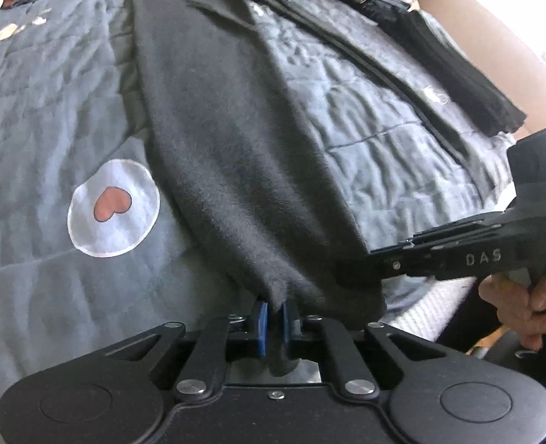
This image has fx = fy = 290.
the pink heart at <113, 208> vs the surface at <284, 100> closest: the pink heart at <113, 208>
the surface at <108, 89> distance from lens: 20.8 cm
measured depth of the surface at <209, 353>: 7.7 cm
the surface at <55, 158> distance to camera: 16.0 cm
